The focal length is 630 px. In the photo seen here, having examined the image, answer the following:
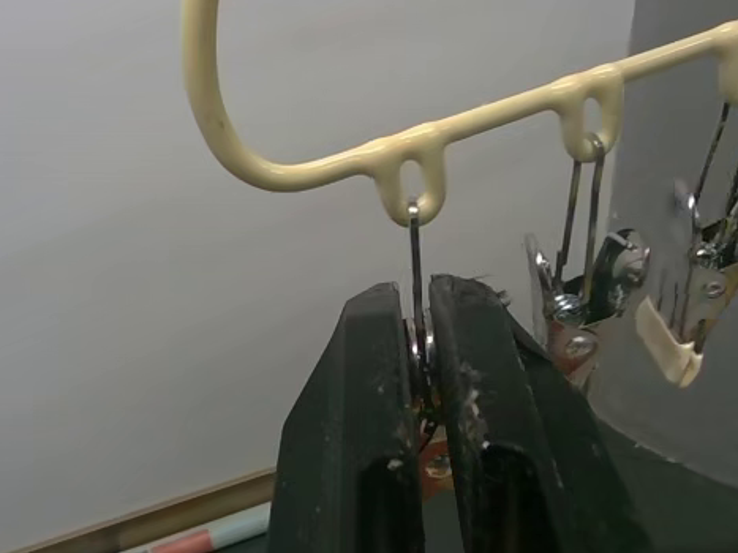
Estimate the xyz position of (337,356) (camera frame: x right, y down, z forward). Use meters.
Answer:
(-0.004, 0.010, 0.081)

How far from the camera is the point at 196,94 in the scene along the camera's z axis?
9.7 cm

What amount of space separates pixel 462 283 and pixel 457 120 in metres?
0.05

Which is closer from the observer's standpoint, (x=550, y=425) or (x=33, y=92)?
(x=550, y=425)

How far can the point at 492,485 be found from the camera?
6.5 centimetres

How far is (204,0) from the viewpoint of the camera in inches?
3.51

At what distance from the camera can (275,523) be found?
0.213 feet

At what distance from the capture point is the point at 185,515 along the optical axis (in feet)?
3.31

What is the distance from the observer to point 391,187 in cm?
12.3

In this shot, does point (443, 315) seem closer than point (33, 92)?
Yes

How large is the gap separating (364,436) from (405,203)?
0.07 meters

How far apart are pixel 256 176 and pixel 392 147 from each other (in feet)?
0.09

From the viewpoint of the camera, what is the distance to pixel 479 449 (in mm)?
66

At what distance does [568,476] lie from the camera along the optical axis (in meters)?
0.06

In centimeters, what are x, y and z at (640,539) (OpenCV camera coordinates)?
(2.6, 2.5, 6.0)

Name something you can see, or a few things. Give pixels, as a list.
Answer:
- end clip (416,286)
